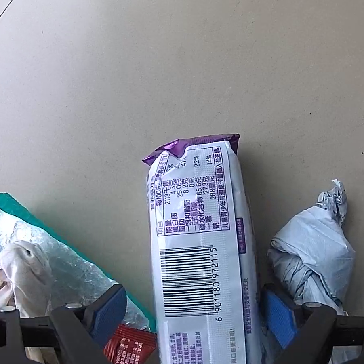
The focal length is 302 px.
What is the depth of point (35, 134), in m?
0.20
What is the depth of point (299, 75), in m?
0.20
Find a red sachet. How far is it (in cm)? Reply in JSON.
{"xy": [130, 347], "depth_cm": 16.1}
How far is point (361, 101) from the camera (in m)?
0.19
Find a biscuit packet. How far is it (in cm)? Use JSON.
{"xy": [196, 256], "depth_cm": 12.9}
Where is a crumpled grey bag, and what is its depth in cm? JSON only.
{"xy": [314, 256], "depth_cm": 14.1}
